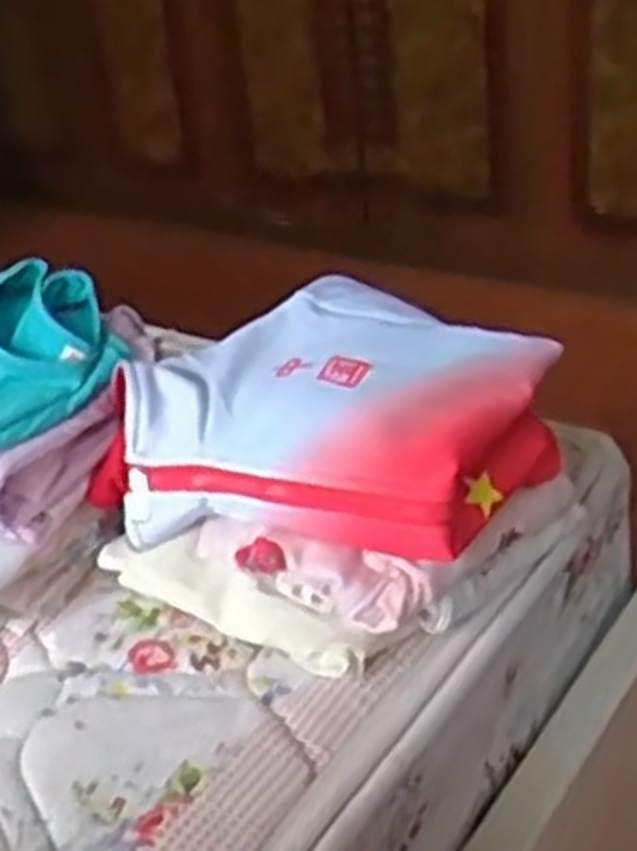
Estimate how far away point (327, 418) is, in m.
0.788
